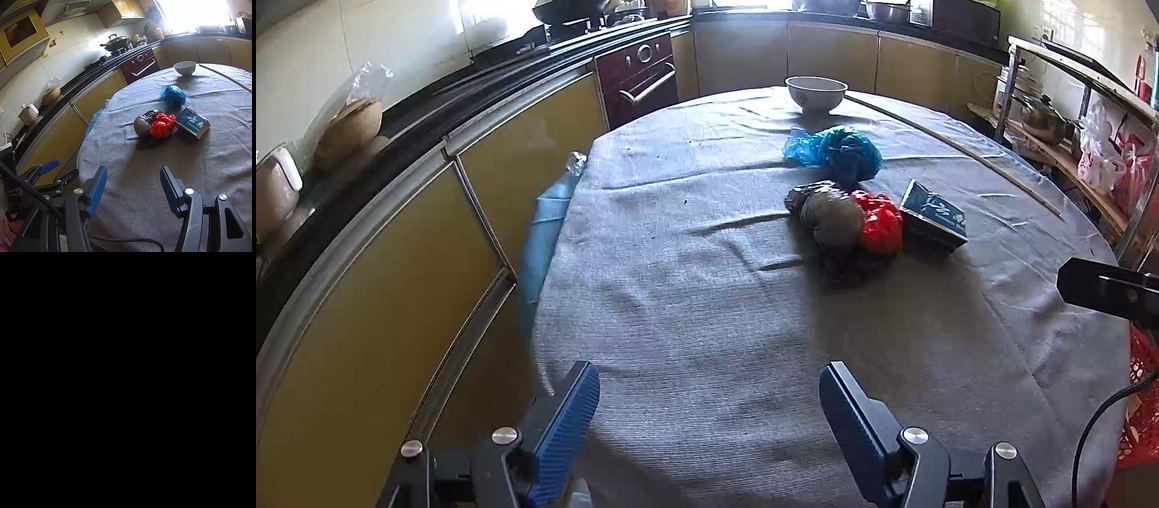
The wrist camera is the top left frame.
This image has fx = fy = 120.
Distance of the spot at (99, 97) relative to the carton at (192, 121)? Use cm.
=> 58.4 cm
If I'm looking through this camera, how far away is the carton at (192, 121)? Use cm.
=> 23.1 cm
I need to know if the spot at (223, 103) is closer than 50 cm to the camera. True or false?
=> true
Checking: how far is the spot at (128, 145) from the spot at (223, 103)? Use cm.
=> 32.0 cm
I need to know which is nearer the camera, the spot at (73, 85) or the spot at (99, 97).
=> the spot at (99, 97)
